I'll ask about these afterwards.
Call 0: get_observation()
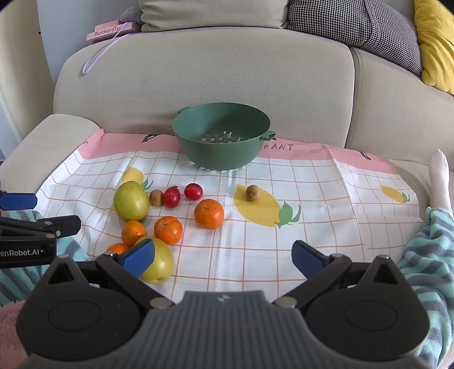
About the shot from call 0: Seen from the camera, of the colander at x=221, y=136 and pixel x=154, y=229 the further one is the colander at x=221, y=136.
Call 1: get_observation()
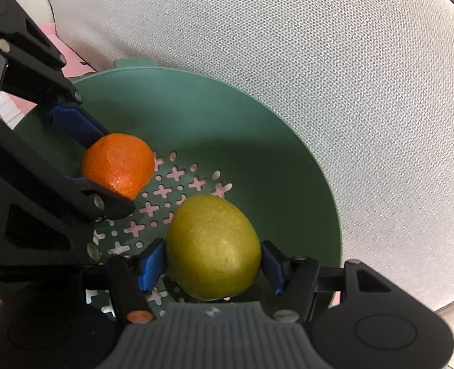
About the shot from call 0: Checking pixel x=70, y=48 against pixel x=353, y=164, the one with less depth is pixel x=353, y=164.
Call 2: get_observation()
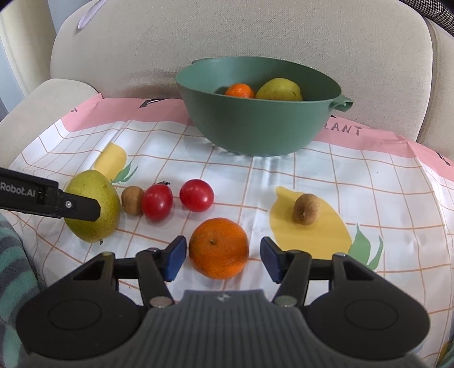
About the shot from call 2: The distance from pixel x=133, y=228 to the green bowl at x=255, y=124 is 150 millimeters.
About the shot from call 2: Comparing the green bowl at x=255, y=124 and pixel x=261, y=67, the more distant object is pixel x=261, y=67.
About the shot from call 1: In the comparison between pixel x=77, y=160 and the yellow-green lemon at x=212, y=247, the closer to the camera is the yellow-green lemon at x=212, y=247.
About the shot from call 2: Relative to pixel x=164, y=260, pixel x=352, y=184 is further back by 112 millimeters.
